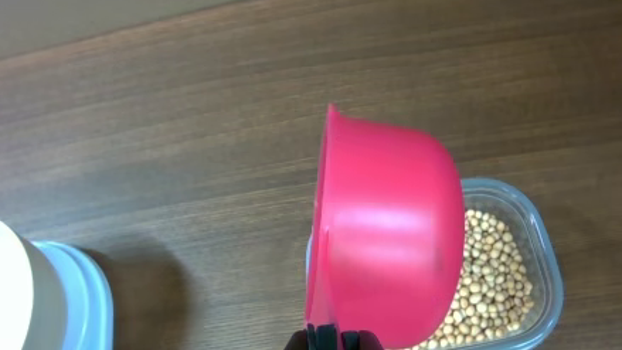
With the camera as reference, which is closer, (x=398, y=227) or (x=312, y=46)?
(x=398, y=227)

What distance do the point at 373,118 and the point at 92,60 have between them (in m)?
0.332

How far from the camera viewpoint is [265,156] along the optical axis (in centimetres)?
44.0

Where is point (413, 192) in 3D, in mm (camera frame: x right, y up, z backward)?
(32, -5, -142)

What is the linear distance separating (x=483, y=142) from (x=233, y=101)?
0.247 m

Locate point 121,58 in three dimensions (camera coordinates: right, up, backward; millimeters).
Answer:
(-211, 130, -527)

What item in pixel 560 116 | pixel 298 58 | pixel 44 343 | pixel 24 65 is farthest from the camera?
pixel 24 65

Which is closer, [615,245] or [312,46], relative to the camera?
[615,245]

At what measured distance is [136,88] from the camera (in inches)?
19.90

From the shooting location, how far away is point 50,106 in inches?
20.45

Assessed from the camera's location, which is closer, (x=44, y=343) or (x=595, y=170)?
(x=44, y=343)

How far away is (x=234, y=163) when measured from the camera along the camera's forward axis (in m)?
0.444

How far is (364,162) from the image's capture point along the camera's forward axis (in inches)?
5.74

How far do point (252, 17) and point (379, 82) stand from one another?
0.551 ft

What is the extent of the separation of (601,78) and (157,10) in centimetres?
46.4

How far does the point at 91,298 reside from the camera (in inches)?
15.18

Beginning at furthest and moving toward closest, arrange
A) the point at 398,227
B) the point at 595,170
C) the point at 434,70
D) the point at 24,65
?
the point at 24,65 > the point at 434,70 > the point at 595,170 > the point at 398,227

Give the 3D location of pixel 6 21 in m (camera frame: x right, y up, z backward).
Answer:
(-0.332, 0.167, -0.520)

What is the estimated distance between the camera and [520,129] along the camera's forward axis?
0.399 m

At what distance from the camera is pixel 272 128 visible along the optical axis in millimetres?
451

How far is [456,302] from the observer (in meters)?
0.306

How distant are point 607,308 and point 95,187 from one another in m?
0.464

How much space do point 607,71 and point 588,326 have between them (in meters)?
0.230
